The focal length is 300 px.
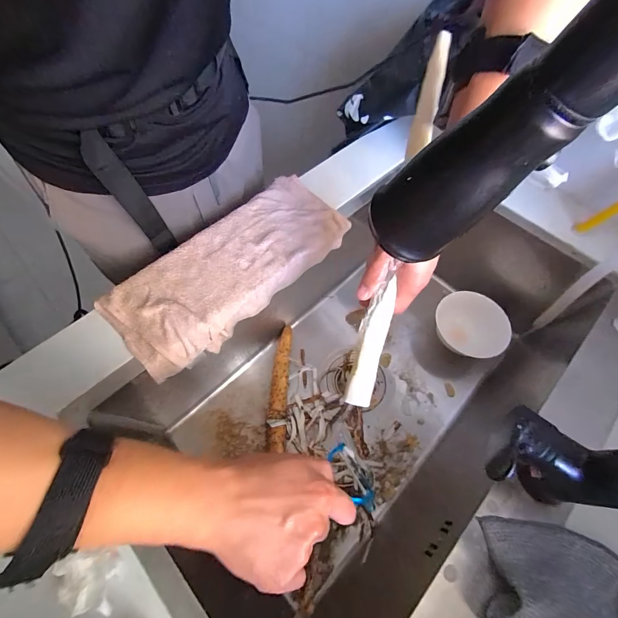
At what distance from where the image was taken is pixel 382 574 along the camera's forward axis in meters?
0.399

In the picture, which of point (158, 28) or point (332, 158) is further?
point (332, 158)

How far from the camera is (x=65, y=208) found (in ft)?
1.242

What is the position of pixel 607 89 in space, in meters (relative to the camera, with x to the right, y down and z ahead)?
(0.082, -0.061, 0.085)

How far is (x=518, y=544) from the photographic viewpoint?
26.3cm

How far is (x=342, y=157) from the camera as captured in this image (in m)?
0.574

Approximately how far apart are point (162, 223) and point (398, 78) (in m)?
0.407

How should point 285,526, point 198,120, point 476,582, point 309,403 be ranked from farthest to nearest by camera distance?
point 309,403
point 198,120
point 476,582
point 285,526

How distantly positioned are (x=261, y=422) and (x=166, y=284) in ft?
0.945

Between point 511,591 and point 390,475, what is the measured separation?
0.223 meters

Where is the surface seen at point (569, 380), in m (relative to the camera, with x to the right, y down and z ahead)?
(0.350, 0.096, 0.403)

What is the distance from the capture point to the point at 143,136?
1.042ft

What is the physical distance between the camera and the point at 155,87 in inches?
10.43

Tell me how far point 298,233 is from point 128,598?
439mm

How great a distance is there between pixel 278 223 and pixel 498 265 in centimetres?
44.3

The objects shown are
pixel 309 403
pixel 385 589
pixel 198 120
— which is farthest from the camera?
pixel 309 403

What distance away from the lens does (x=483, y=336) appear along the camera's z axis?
0.543m

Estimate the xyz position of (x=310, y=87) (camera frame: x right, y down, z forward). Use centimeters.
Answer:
(0.2, -49.8, 67.5)

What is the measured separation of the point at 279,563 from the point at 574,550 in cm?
25.9

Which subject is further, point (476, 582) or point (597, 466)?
point (476, 582)

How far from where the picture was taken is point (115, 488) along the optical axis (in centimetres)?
17.7

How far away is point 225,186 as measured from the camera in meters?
0.469
